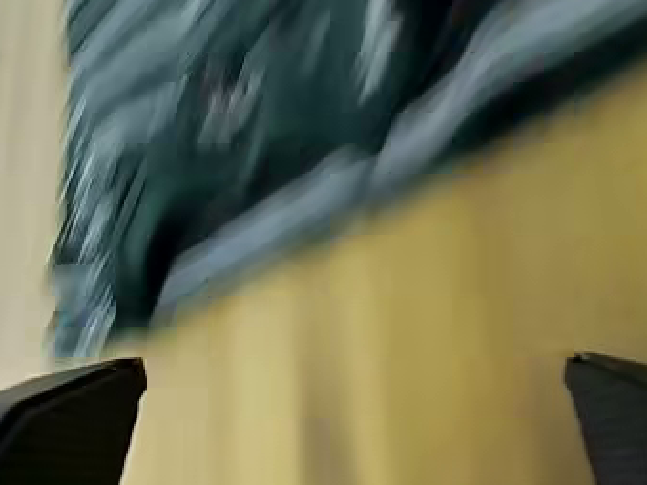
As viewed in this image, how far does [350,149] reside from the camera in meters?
0.153

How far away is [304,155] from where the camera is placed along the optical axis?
16.6 centimetres

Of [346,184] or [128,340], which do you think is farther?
[128,340]

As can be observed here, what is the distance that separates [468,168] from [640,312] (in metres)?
0.049

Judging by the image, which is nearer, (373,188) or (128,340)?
(373,188)

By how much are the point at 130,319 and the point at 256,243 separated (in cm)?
7.9

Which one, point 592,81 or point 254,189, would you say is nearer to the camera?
point 592,81

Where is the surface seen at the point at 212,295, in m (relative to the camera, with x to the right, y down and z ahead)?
(-0.038, 0.018, 0.199)

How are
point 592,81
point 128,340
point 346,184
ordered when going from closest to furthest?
point 592,81
point 346,184
point 128,340

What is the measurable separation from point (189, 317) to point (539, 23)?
0.472 feet

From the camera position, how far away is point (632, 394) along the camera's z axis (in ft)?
0.245

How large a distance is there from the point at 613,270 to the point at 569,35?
47 mm

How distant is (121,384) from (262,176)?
0.335 ft

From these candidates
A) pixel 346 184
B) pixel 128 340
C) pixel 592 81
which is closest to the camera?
pixel 592 81

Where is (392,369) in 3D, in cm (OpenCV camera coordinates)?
(1.7, 3.1, 13.8)

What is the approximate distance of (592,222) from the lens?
4.39 inches

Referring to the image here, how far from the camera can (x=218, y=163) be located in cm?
19.6

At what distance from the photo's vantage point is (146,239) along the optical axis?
220 millimetres

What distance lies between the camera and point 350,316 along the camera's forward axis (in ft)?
0.496

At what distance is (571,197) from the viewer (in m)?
0.115

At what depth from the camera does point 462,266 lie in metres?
0.130

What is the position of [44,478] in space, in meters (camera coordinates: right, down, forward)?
(-0.033, 0.028, 0.067)

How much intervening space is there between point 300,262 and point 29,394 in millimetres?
104
